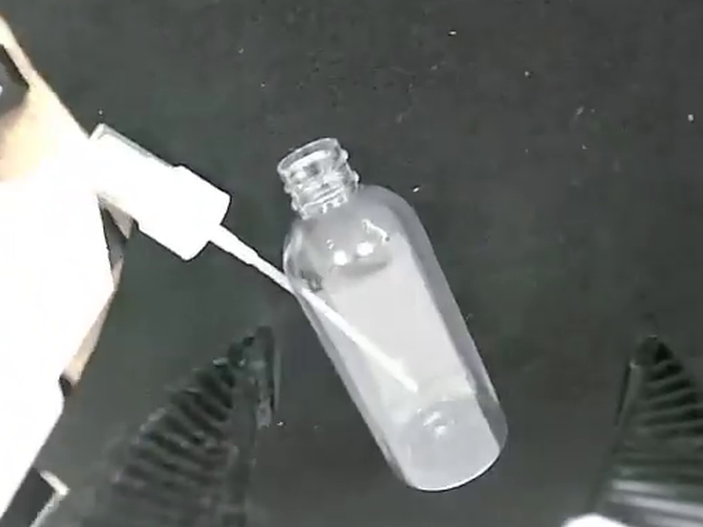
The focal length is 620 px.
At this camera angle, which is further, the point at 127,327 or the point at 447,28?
the point at 127,327

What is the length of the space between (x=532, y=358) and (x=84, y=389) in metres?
0.159

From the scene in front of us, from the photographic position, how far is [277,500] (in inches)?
9.78

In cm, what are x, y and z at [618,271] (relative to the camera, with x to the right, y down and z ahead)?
(8.8, 0.3, 21.0)

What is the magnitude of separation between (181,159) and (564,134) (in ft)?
0.375

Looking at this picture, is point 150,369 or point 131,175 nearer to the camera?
point 131,175

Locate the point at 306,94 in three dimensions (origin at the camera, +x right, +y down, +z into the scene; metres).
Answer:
(-0.013, -0.048, 0.179)

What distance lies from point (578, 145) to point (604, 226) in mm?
30

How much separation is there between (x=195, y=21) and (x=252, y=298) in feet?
0.284

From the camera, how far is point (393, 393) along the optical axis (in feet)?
0.663

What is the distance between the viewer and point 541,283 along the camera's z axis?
8.30 inches

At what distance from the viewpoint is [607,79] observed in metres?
0.182

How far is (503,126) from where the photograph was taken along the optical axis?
186mm

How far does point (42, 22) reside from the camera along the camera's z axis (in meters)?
0.167

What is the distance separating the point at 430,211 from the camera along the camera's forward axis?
0.646ft

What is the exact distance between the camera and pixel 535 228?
0.202m

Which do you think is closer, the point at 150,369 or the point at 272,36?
the point at 272,36

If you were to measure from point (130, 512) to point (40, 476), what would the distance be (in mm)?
184

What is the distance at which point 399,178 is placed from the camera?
0.191 m

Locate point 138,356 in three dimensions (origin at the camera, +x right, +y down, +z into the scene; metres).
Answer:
(-0.074, 0.032, 0.215)

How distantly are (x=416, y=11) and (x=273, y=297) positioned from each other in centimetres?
9.8
